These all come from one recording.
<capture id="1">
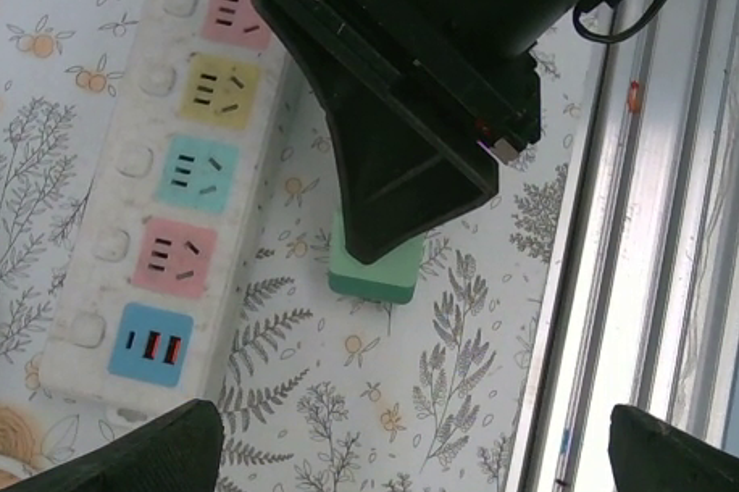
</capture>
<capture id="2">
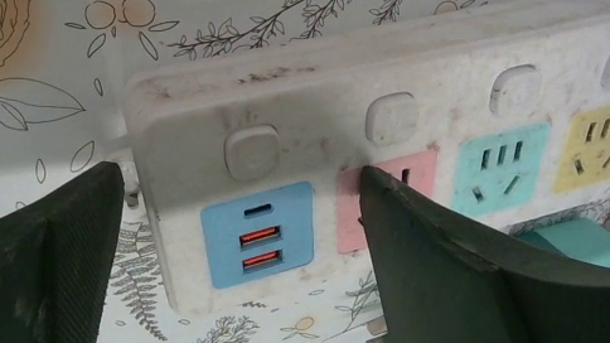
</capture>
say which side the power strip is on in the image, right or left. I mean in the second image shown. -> Right
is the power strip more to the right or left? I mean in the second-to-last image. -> Left
